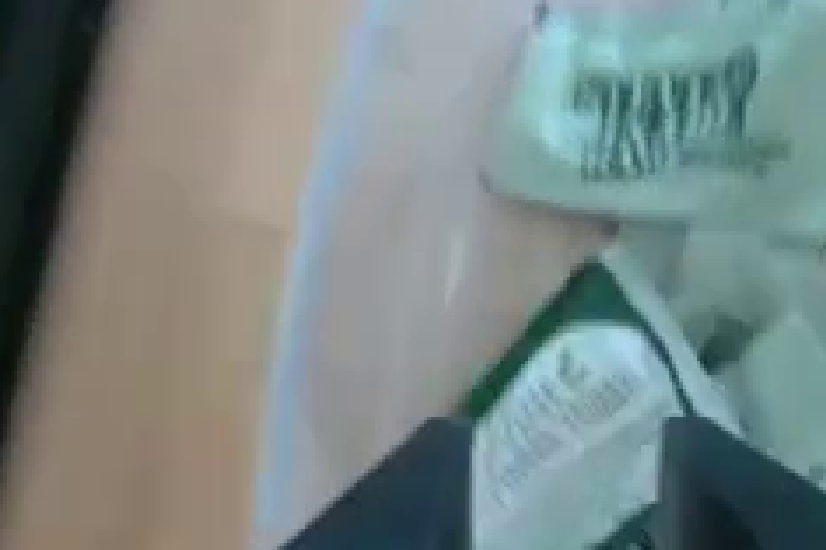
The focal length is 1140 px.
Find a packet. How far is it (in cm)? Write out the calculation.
Location: (568, 404)
Edges: (493, 367), (635, 518)
Size in pixels = √((635 - 493)² + (518 - 367)²) = 207 px
Actual size ≈ 3.5 cm
Distance = focal length · actual size / size in pixels = 1140 · 3.5 / 207 = 19.3 cm
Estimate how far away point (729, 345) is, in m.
0.186
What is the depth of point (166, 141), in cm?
22.6
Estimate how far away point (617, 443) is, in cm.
18.9
